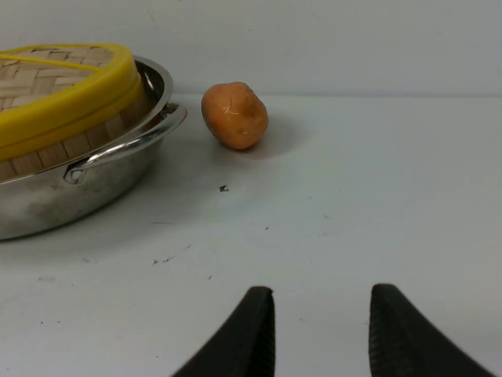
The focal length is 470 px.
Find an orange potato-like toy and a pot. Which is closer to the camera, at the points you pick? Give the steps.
Orange potato-like toy: pixel (234, 109), depth ≈ 44.4 cm
Pot: pixel (13, 208), depth ≈ 34.5 cm
Depths: 34.5 < 44.4
Closer: pot
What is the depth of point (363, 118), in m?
0.526
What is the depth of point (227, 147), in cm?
48.9
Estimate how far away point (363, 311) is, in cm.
30.9
